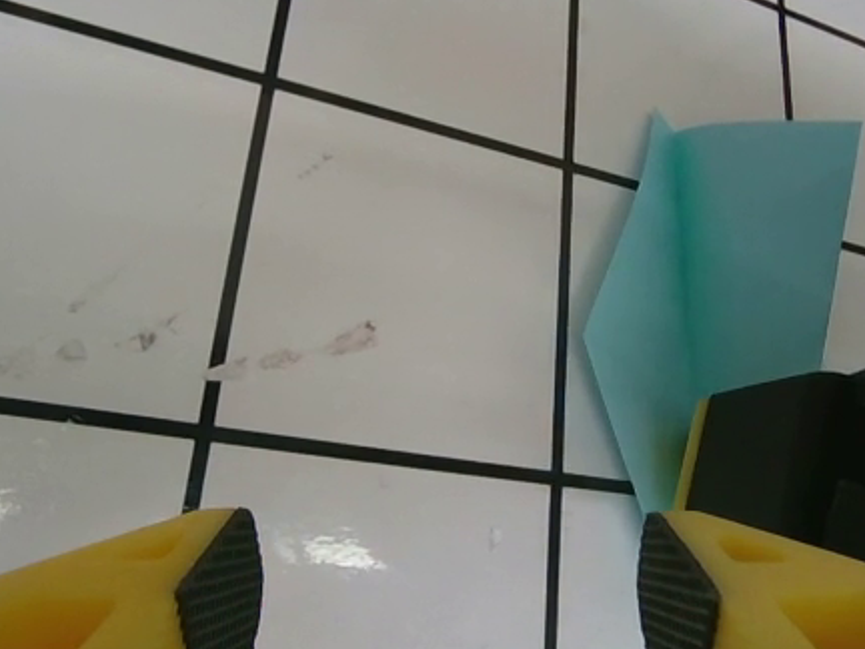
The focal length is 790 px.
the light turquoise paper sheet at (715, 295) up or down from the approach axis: down
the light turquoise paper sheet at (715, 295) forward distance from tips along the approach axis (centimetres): 16.6
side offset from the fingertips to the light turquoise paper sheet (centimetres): 9.1 right
